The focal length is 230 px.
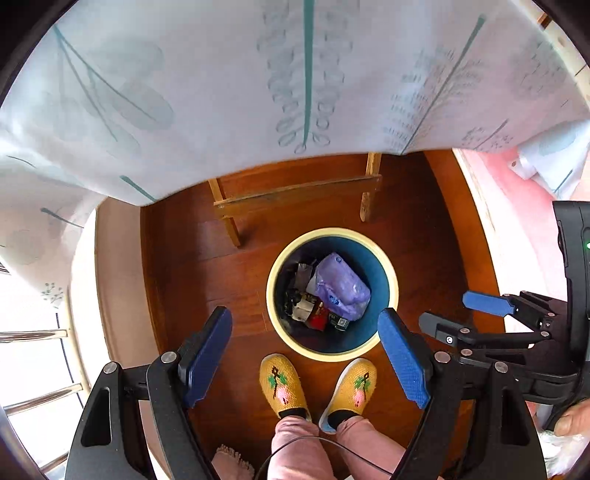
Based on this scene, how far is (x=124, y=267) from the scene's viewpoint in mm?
449

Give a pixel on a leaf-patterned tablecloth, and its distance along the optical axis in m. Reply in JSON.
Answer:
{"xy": [258, 81], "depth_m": 0.083}

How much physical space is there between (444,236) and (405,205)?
190mm

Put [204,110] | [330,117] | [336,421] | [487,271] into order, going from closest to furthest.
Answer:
[204,110], [330,117], [487,271], [336,421]

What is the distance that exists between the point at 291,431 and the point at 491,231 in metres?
0.649

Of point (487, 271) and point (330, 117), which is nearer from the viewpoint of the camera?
point (330, 117)

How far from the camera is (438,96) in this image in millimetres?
103

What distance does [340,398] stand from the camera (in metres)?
0.538

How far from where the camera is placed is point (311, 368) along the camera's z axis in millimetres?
609

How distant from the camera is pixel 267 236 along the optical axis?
2.192 feet

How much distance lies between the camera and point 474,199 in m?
0.439

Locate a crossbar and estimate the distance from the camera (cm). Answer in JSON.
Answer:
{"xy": [295, 194], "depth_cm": 53.1}

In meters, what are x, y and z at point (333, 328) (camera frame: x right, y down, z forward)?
(0.072, 0.188, 0.544)

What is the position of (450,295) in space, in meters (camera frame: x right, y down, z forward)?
(0.519, 0.153, 0.677)

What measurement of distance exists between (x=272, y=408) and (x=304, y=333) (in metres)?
0.259

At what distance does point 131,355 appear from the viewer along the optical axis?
38.2 cm

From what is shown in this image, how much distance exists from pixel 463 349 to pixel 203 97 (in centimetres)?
18.4

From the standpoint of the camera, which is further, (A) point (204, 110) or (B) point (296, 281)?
(B) point (296, 281)

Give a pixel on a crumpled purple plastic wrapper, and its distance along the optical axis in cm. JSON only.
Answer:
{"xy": [341, 290], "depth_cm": 49.9}

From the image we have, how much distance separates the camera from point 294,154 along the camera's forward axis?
15.9cm
